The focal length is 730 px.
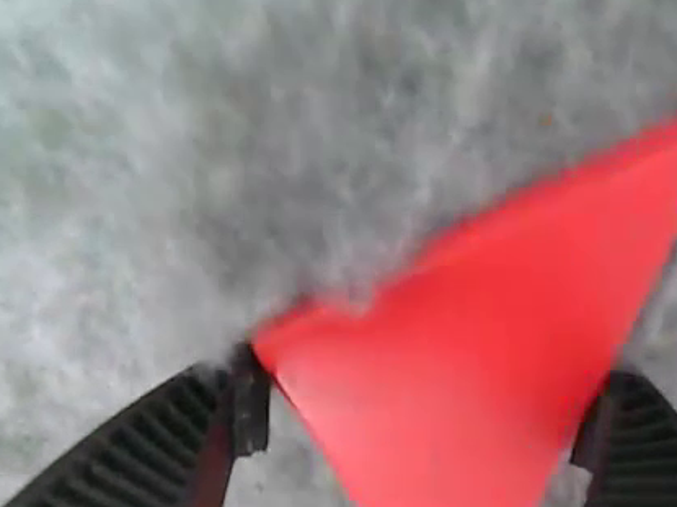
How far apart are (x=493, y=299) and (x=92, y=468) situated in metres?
0.06

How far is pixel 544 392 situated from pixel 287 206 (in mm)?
47

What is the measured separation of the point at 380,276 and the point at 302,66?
0.03 meters

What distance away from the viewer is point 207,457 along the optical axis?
3.97 inches

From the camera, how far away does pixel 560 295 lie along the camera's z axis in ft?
0.34

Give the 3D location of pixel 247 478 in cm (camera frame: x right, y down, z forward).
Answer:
(-1.6, 3.9, 12.7)

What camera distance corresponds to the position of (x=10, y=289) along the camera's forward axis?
11.3cm

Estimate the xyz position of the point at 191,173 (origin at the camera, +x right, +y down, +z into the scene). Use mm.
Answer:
(-21, -12, 106)

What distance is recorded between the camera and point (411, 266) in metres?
0.11

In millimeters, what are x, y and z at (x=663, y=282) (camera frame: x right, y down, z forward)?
(48, 4, 111)

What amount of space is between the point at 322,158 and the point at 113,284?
38 millimetres

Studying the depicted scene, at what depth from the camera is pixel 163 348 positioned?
0.384ft

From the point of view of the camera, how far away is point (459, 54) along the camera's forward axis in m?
0.10

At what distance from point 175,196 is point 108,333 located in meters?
0.03

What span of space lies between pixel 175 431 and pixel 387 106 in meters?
0.05

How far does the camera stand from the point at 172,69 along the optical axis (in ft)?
0.33

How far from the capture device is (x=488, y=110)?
0.10m

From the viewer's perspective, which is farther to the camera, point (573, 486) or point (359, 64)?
point (573, 486)

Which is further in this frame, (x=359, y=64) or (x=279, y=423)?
(x=279, y=423)

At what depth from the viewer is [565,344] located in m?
0.11
